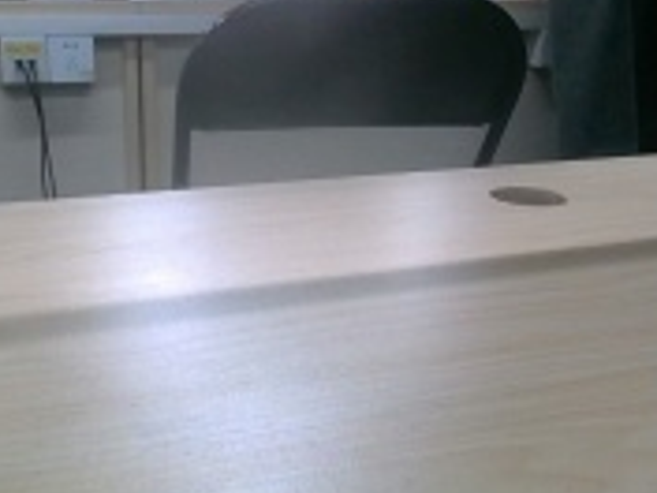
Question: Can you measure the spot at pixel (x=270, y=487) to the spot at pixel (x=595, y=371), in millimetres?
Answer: 142 millimetres

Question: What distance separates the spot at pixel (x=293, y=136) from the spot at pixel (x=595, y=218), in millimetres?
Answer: 1121 millimetres

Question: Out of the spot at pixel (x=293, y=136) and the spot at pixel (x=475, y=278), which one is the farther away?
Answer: The spot at pixel (x=293, y=136)

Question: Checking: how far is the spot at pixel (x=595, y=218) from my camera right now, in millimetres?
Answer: 509 millimetres

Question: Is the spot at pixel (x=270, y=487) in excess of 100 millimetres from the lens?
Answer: Yep

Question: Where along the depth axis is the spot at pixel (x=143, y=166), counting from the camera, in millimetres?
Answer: 1561 millimetres

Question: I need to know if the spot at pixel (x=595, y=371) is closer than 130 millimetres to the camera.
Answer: Nope

